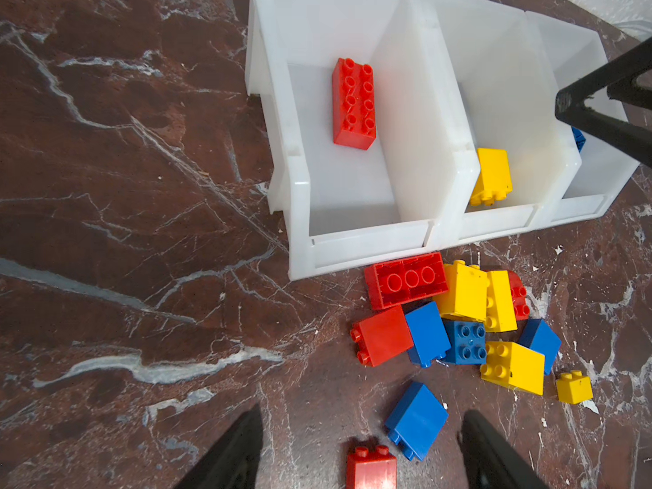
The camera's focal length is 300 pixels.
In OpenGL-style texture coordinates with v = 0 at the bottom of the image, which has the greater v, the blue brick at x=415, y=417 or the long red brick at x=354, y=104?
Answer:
the long red brick
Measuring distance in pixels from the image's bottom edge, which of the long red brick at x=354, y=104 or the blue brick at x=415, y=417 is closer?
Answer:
the blue brick
